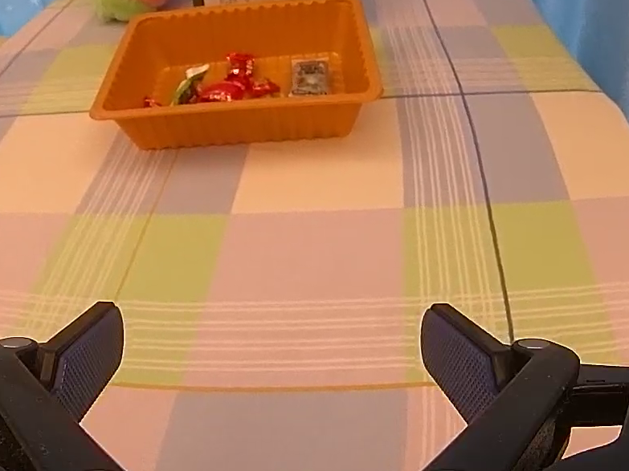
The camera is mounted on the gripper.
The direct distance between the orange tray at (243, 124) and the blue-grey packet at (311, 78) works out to 106 mm.
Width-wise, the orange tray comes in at 276 mm.
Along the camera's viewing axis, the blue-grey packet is 626 mm out.
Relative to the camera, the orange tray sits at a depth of 565 mm.
